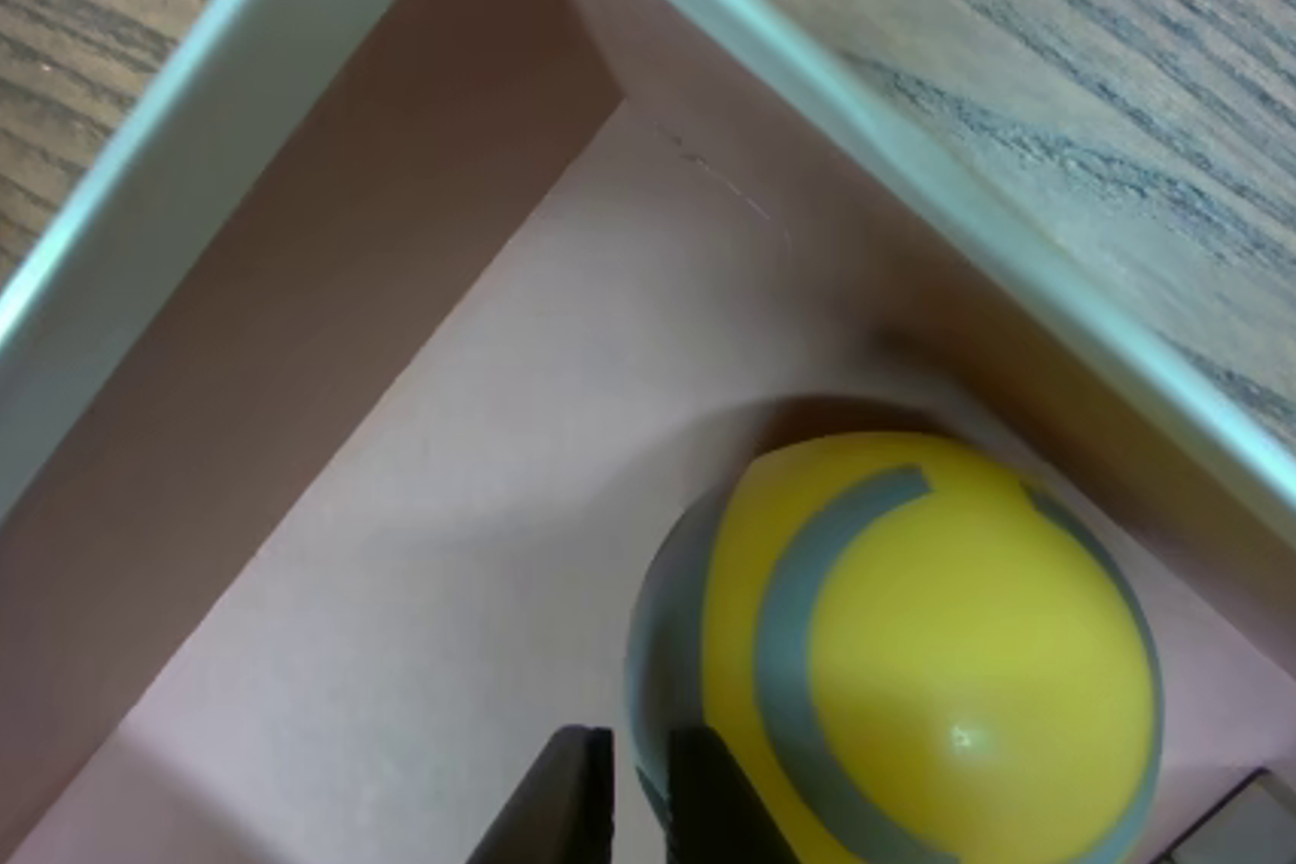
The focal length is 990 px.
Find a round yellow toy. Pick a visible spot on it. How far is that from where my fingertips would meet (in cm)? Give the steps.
Where the fingertips would meet: pixel (618, 784), depth ≈ 9.5 cm
Round yellow toy: pixel (889, 622), depth ≈ 9.8 cm
Forward = object depth - fingertip depth = 9.8 - 9.5 = 0.3 cm
Right of the fingertips ≈ 2.7 cm
Down from the fingertips ≈ -1.5 cm
Straight-line distance = √(forward² + right² + down²) = √(0.3² + 2.7² + (-1.5)²) = 3.1 cm
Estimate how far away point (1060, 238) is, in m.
0.13
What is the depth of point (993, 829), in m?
0.10
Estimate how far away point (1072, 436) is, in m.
0.12
